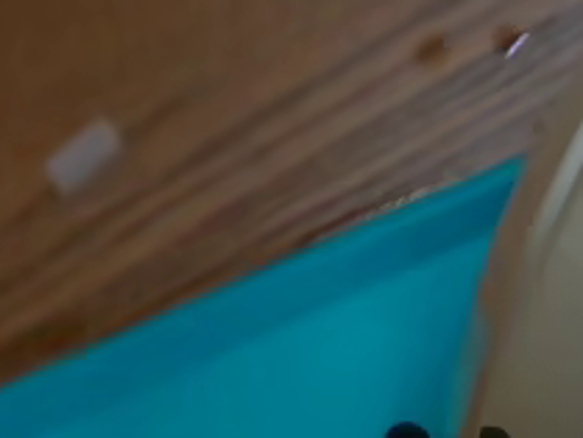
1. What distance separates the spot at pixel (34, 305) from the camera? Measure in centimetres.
30.6 centimetres
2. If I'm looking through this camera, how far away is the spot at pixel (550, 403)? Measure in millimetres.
97 millimetres
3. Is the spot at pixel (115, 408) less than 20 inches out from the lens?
Yes
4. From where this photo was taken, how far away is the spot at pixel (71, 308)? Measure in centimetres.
30.2 centimetres
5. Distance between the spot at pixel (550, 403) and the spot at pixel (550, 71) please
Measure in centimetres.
18.4 centimetres
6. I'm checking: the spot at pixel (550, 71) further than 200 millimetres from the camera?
Yes
